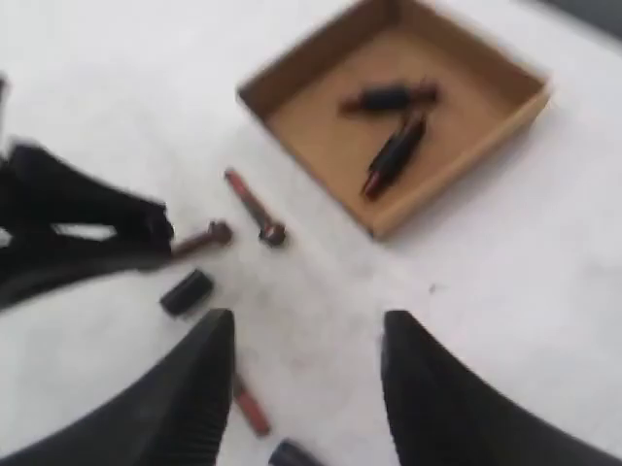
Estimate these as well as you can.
> what is distance of the point at (303, 433) to the camera
Looks like 28.6 cm.
> How far off is the point at (195, 25) from the point at (222, 400)?
Close to 40.9 cm.
> What's the range from the camera to the point at (60, 237)?
About 19.4 cm.
> Is the point at (43, 103) nearer than 100 cm to the camera or not? Yes or no?
yes
> The point at (294, 361) is less than 10 cm from camera, true? Yes or no?
no
> Find the depth of the point at (222, 400).
About 10.4 cm from the camera.
> What distance is there between the point at (303, 433) and the point at (140, 173)?
Somewhere around 23.3 cm.
